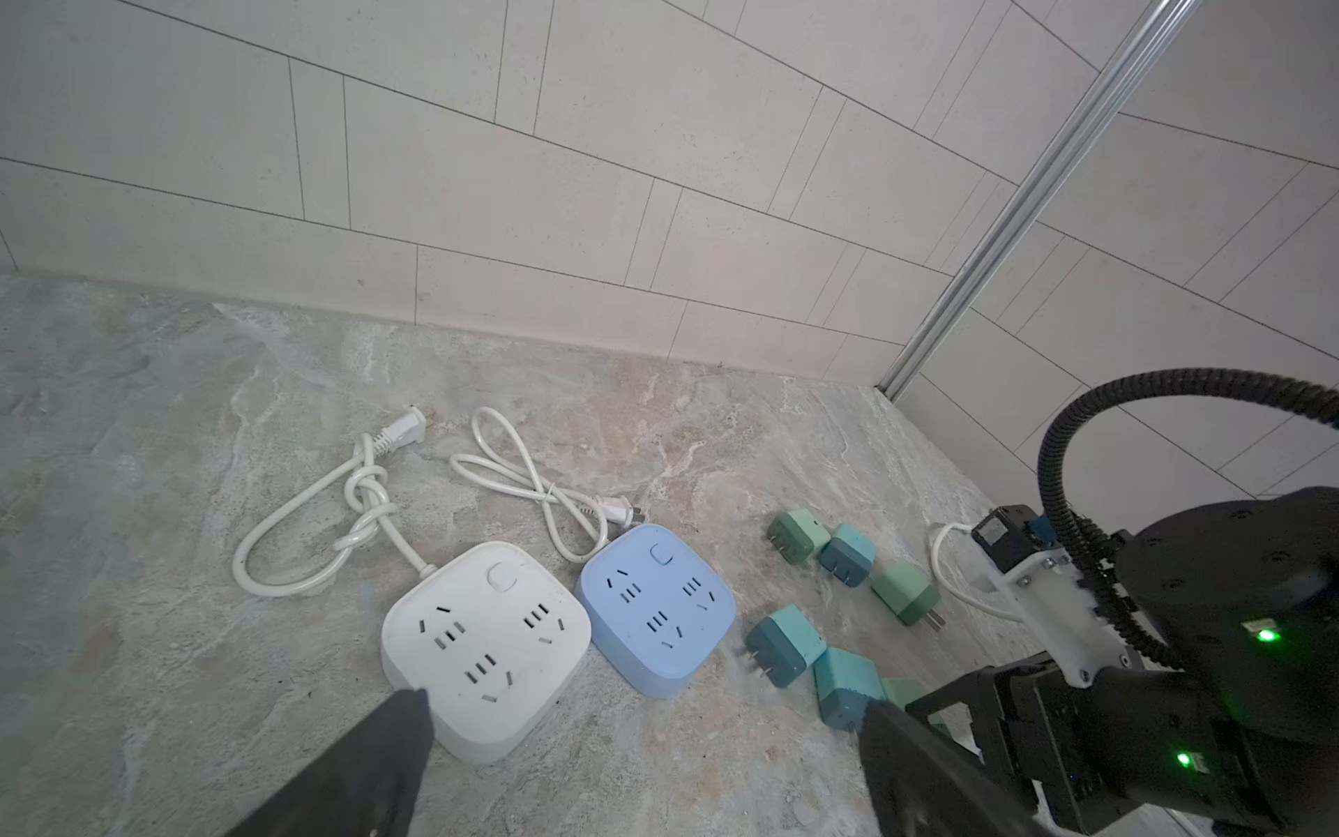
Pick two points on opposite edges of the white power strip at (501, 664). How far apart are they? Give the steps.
Real size ≈ 10.0 cm
Edge pixels: (423, 580), (546, 711)
Apparent size = √((546 − 423)² + (711 − 580)²) = 180 px
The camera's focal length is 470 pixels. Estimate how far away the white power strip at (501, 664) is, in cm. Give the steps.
Distance from the camera = focal length × real size / apparent size = 470 × 10.0 / 180 = 26.1 cm
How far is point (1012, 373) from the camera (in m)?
0.72
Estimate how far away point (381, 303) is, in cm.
51.7
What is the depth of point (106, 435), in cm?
30.7
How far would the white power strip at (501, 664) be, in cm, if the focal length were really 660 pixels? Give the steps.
Distance from the camera = focal length × real size / apparent size = 660 × 10.0 / 180 = 36.7 cm
